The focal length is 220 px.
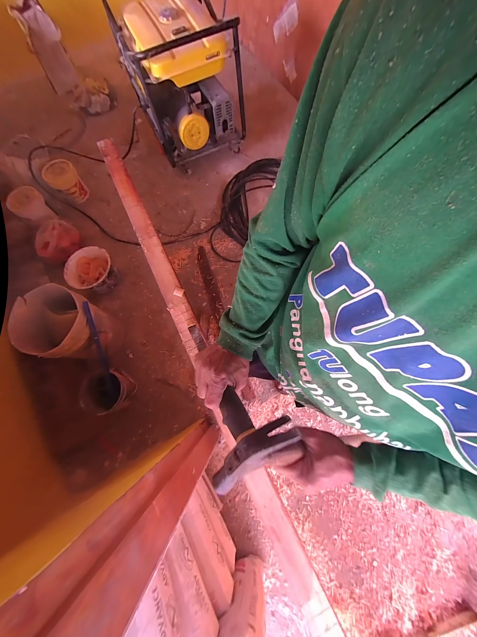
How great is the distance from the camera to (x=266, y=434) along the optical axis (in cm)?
27.2

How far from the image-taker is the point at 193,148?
4.754ft

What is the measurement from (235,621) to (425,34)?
122.0 centimetres

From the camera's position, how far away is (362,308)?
0.604 ft

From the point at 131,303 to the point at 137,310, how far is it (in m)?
0.059

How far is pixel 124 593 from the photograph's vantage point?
28.6cm

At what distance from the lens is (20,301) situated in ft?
3.060

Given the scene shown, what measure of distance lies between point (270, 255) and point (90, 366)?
123.6 cm

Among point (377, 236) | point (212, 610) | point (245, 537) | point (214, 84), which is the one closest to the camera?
point (377, 236)

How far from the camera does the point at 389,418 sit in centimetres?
25.7

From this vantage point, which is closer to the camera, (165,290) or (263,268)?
(263,268)

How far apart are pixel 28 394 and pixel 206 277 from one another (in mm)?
1174

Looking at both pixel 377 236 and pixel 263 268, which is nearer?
pixel 377 236

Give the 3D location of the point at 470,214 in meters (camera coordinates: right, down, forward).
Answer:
(0.111, -0.051, 0.107)

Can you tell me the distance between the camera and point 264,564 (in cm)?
108.8

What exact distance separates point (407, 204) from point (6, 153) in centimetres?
221.6

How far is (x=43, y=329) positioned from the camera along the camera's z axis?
0.954 metres

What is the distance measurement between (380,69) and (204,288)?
1326mm

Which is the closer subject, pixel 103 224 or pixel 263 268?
pixel 263 268

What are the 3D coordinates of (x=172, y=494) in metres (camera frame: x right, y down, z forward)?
(-0.149, 0.391, 0.503)

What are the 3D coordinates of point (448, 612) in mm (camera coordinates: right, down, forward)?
(904, 1261, 993)

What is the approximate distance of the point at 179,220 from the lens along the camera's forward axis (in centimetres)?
153.2

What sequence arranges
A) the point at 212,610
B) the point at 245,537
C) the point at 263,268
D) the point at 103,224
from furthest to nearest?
the point at 103,224
the point at 245,537
the point at 212,610
the point at 263,268
